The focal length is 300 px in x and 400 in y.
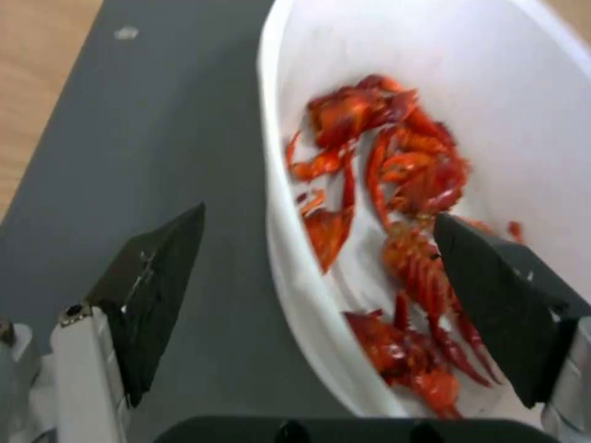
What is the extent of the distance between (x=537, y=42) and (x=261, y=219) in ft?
0.667

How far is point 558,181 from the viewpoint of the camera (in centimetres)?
19.9

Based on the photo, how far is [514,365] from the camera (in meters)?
0.088

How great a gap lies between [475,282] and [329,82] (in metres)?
0.144

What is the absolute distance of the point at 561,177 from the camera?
19.8cm

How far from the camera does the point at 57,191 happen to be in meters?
0.176

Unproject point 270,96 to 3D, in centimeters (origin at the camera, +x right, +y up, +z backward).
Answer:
(-0.9, 3.6, -11.5)

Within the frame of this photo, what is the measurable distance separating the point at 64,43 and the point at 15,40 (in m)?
0.027

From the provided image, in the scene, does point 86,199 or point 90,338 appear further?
point 86,199

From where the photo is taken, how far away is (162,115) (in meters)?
0.210

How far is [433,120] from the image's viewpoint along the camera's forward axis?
0.233m

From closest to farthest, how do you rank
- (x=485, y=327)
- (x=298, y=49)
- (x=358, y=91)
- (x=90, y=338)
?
(x=90, y=338)
(x=485, y=327)
(x=298, y=49)
(x=358, y=91)

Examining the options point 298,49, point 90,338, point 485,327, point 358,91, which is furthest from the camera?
point 358,91

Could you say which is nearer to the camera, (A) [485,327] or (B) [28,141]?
(A) [485,327]

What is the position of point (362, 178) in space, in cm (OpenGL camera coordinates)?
(4.7, 2.3, -20.8)

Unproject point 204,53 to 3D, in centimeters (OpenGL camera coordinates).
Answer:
(-7.2, 10.1, -23.8)

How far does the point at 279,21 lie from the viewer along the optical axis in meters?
0.131

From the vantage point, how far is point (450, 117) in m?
0.236

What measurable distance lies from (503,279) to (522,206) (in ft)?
0.531

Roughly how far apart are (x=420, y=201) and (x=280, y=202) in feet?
0.421

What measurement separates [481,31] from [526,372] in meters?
0.191

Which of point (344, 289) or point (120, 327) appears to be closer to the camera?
point (120, 327)

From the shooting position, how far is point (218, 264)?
0.617ft
